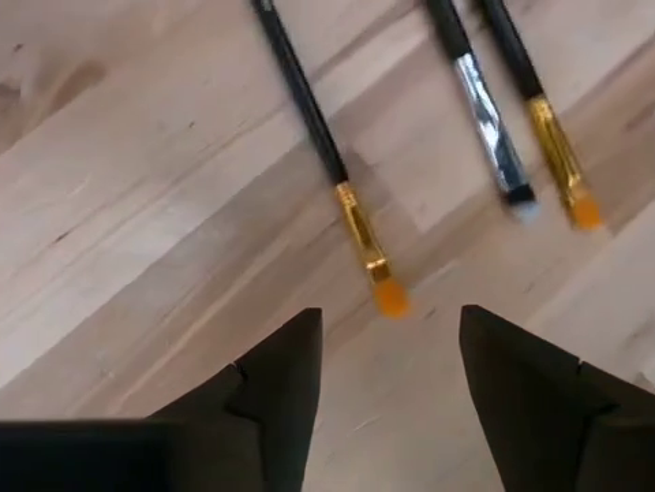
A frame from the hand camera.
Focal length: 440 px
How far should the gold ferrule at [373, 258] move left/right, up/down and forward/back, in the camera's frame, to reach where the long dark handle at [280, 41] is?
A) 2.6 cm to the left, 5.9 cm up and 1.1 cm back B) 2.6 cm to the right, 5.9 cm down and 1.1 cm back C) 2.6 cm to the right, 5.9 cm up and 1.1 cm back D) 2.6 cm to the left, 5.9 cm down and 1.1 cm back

A)

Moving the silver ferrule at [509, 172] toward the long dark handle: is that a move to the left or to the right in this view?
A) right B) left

B)

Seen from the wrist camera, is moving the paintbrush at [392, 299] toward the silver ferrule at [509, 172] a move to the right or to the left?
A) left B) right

B)

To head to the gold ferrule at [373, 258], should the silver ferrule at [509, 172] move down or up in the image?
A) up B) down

B)

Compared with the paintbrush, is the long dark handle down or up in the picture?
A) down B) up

B)

